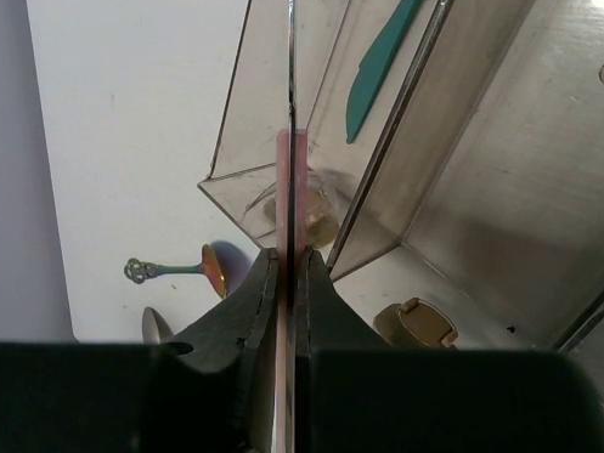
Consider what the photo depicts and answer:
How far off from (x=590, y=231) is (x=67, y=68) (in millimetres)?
453

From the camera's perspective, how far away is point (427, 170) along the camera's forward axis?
0.684ft

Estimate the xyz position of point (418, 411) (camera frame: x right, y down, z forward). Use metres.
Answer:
(0.008, 0.012, 0.032)

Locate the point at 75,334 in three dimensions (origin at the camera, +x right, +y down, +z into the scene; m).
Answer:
(-0.304, 0.145, 0.649)

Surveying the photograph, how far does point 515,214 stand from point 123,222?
0.365 m

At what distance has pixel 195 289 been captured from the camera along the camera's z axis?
15.40 inches

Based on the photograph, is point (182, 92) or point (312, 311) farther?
point (182, 92)

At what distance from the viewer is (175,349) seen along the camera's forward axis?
2.89 inches

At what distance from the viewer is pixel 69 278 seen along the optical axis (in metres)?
0.606

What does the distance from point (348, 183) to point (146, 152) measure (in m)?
0.207

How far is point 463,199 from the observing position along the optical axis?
20.5 cm

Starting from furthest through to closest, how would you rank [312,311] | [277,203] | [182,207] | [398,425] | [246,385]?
1. [182,207]
2. [277,203]
3. [312,311]
4. [246,385]
5. [398,425]

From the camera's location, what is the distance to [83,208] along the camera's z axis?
511 mm

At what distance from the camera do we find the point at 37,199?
22.89 inches

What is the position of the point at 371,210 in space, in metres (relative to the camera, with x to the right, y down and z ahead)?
(0.027, -0.006, 0.184)

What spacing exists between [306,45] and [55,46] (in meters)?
0.327

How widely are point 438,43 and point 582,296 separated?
11.6cm

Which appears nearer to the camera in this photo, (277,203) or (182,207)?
(277,203)

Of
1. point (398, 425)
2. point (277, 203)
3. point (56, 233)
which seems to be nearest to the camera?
point (398, 425)

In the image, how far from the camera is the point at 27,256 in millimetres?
599

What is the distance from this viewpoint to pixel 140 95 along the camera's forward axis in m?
0.369

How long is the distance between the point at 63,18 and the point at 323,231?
1.168 ft

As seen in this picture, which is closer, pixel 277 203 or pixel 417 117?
pixel 277 203
